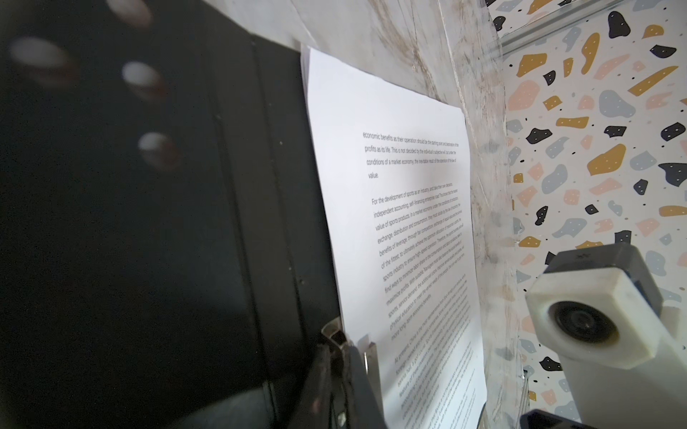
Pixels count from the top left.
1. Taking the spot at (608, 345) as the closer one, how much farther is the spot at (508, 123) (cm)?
It's 48.3 centimeters farther away.
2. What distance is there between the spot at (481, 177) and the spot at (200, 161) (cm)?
I get 34.3 centimeters.
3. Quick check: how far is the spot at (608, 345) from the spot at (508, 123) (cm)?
It comes to 63.3 centimeters.
